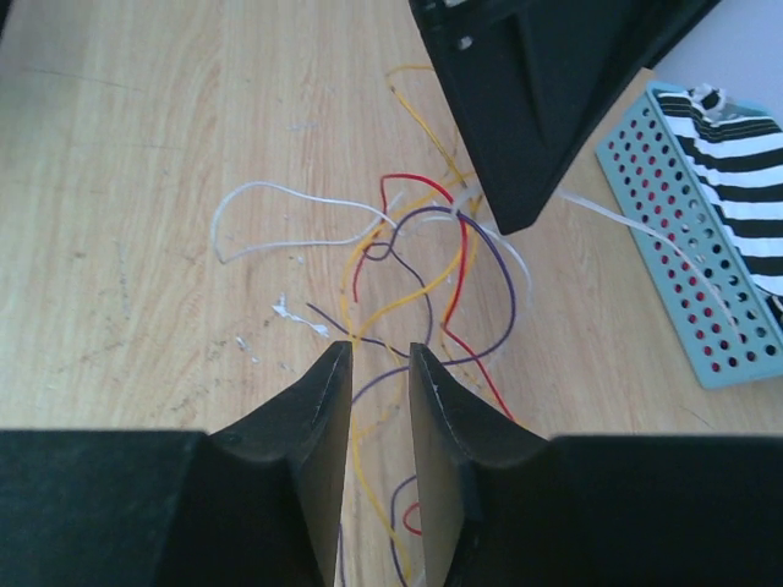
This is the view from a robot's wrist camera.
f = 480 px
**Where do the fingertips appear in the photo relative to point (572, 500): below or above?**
Above.

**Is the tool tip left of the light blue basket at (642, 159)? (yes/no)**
Yes.

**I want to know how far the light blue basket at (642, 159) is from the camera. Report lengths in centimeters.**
45.7

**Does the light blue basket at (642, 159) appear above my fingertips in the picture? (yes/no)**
Yes.

